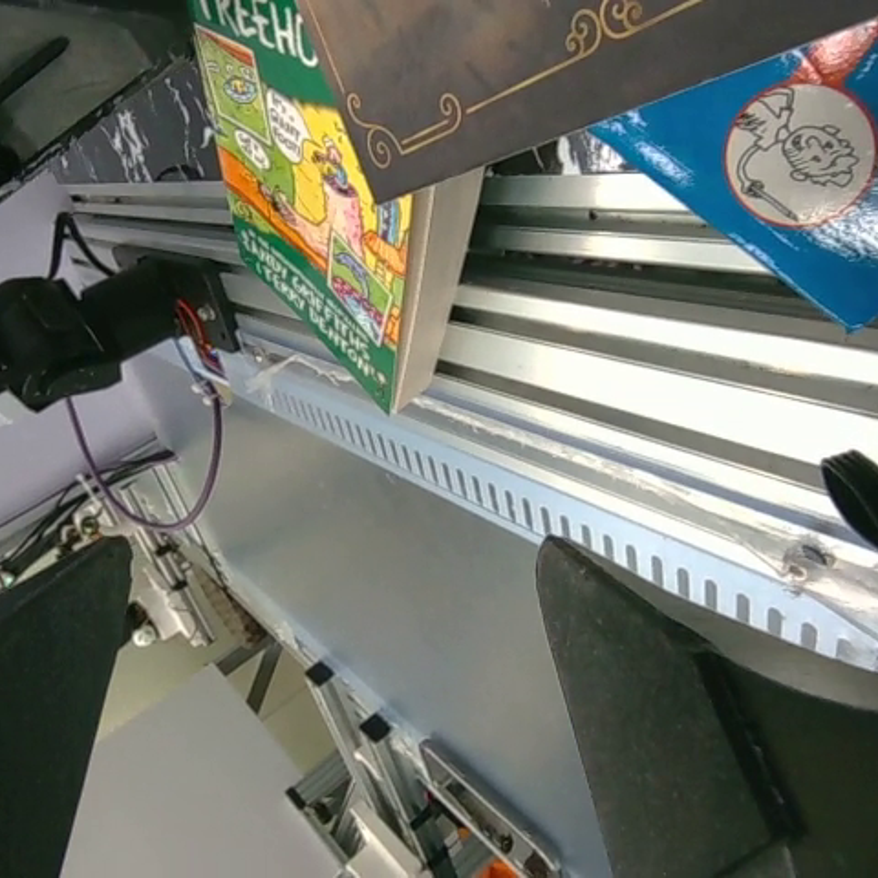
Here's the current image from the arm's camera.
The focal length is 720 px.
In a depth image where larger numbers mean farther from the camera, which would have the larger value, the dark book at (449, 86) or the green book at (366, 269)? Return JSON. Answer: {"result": "the green book"}
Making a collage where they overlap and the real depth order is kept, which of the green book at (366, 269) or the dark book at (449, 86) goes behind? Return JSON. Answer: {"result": "the green book"}
